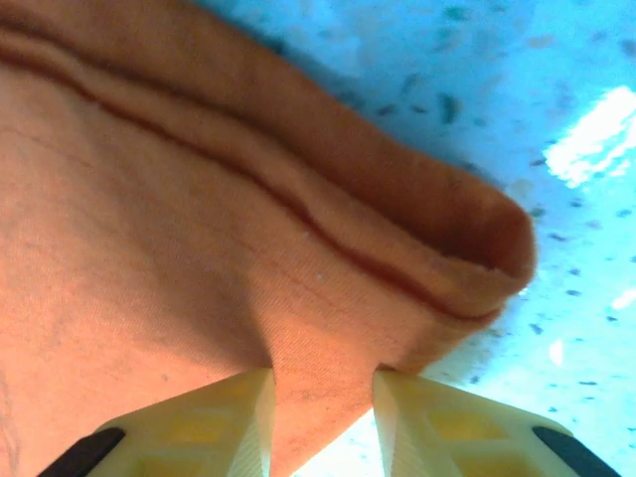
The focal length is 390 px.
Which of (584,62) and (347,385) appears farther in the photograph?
(347,385)

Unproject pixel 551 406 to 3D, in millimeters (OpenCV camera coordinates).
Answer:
(52, 37, 87)

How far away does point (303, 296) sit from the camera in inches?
2.94

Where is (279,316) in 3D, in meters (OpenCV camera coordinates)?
(-0.008, 0.015, 0.080)

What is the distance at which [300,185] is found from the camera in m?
0.06

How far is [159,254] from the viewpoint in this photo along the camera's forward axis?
7.9 centimetres

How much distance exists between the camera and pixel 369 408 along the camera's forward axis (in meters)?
0.09

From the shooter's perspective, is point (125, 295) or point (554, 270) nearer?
point (554, 270)

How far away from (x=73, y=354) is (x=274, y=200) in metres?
0.09

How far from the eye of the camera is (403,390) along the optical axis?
7.7cm

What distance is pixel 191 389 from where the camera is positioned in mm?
103

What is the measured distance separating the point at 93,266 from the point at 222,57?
0.188 feet

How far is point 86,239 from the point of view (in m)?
0.08

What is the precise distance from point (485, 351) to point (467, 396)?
0.01 metres

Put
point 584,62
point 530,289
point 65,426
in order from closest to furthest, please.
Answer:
point 584,62
point 530,289
point 65,426

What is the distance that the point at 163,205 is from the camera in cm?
7.1

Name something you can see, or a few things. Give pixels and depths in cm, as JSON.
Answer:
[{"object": "cloth", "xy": [200, 230], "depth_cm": 7.2}]

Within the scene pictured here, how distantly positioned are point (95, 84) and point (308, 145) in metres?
0.04
